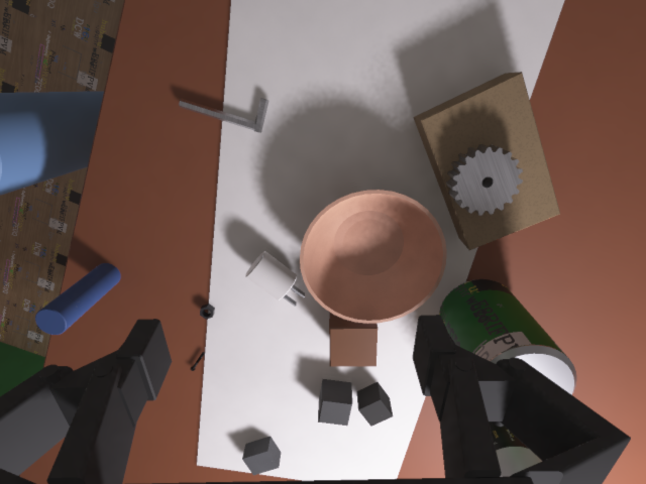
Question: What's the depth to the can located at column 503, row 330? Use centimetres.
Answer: 29.4 centimetres

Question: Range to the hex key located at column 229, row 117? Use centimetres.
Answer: 31.6 centimetres

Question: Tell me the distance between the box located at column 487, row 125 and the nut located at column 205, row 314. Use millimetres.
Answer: 306 millimetres

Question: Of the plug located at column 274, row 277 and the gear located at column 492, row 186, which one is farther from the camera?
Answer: the plug

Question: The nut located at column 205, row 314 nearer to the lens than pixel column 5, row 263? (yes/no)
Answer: yes

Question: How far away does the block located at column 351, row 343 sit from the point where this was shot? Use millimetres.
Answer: 351 millimetres

